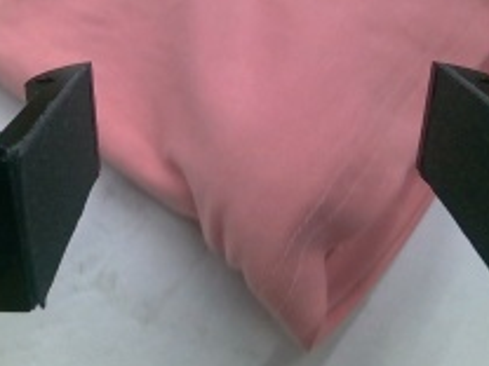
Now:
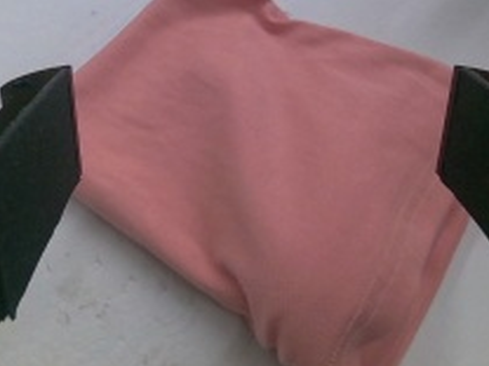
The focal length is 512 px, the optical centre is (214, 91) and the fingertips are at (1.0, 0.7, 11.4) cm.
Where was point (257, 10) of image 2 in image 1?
out of view
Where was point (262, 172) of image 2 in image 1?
[223, 61]
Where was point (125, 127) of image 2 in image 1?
[79, 25]
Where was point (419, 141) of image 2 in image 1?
[414, 32]
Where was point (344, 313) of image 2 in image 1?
[302, 202]
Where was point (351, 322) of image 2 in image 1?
[310, 213]
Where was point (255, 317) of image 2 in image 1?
[201, 215]
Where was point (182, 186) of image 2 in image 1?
[136, 84]
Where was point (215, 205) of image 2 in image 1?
[169, 100]
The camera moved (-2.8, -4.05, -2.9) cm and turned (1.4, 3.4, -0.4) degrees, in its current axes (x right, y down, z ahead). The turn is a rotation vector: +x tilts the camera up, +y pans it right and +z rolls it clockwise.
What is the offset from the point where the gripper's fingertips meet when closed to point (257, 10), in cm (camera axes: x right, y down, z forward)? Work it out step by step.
In image 1: out of view, so can't triangulate
Depth: about 29.1 cm
Right of the camera = (x - centre x) * depth / focal length = (257 - 214) * 29.1 / 512 = 2.4 cm
Down from the camera = (y - centre y) * depth / focal length = (10 - 91) * 29.1 / 512 = -4.6 cm
Offset = (right, down, depth) - fingertips = (2.4, -4.6, 29.1) - (1.0, 0.7, 11.4) = (1.4, -5.3, 17.7) cm
Between the fingers? no
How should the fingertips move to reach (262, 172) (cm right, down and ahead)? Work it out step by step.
In image 1: (223, 61)
Lens distortion: small
Corrected for the turn = (223, 61) rotated by (-1.4, -3.4, 0.4) degrees = (193, 73)
Shift in y = 73 - 172 = -99 px
Pixels from centre = 73 - 91 = -18 px
Depth = (focal length * move down - pixels from centre * move ahead) / shift = (512 * (-4.05) - (-18) * (-2.9)) / (-99) = (-2073.6 - 52.2) / (-99) = -2125.8 / (-99) = 21.5 cm
Right of the camera = (x - centre x) * depth / focal length = (262 - 214) * 21.5 / 512 = 2.0 cm
Down from the camera = (y - centre y) * depth / focal length = (172 - 91) * 21.5 / 512 = 3.4 cm
Offset = (right, down, depth) - fingertips = (2.0, 3.4, 21.5) - (1.0, 0.7, 11.4) = (1.0, 2.7, 10.1) cm
Between the fingers? no
